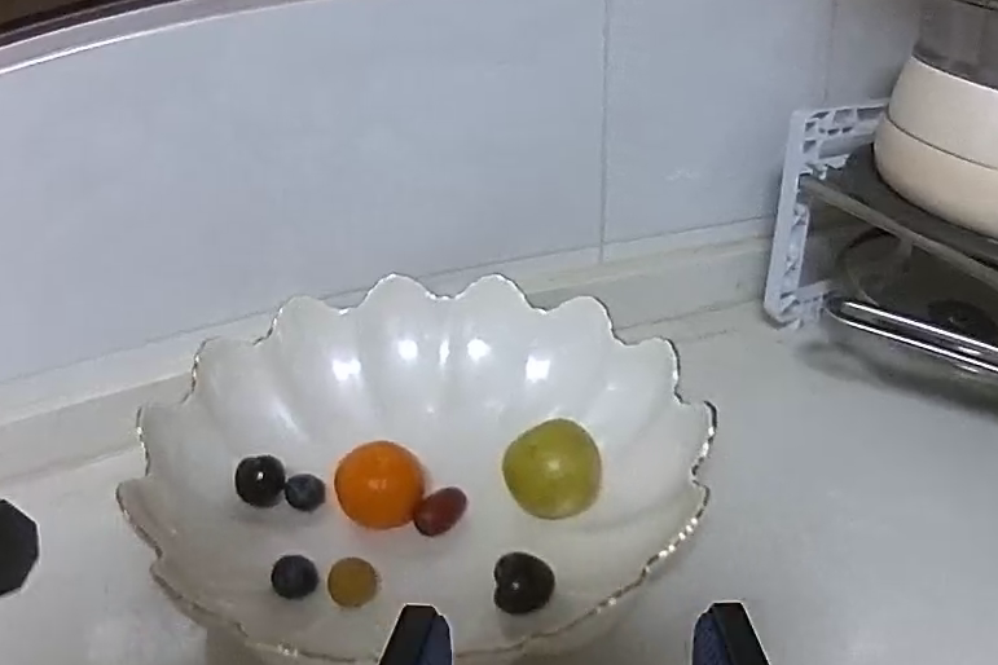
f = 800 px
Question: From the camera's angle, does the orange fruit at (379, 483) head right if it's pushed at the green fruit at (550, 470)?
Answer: Yes

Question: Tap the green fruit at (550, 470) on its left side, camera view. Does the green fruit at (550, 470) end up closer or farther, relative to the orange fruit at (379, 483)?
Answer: Farther

